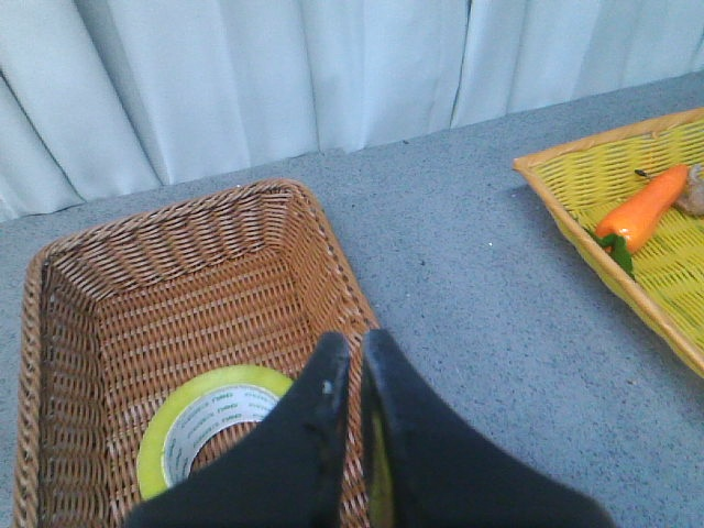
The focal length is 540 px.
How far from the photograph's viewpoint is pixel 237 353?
0.439m

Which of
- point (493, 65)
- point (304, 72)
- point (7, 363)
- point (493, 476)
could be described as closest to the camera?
point (493, 476)

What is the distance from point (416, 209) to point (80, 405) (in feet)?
1.138

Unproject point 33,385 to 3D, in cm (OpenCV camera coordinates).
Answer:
(-21.2, 9.6, 36.5)

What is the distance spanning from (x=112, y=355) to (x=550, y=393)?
34.6 cm

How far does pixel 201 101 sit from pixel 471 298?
12.60 inches

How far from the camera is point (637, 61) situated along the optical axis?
0.692m

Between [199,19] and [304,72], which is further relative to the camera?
[304,72]

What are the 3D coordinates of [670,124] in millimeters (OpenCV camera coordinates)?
(308, -114, 532)

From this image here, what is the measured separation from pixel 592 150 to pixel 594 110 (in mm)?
182

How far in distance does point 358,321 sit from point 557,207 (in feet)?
0.662

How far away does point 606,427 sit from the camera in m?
0.398

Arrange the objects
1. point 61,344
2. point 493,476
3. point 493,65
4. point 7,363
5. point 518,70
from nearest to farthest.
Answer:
point 493,476, point 61,344, point 7,363, point 493,65, point 518,70

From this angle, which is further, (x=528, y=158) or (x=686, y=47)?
(x=686, y=47)

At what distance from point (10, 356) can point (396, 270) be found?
1.111 feet

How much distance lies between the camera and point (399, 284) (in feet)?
1.632

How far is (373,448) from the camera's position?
0.301ft

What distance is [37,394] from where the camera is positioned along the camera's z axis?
0.362m

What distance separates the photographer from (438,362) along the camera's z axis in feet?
1.446

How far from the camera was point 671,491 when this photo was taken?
0.367 metres

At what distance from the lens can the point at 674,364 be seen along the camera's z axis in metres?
0.428

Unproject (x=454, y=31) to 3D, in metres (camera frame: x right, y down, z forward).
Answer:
(0.103, -0.211, 0.548)
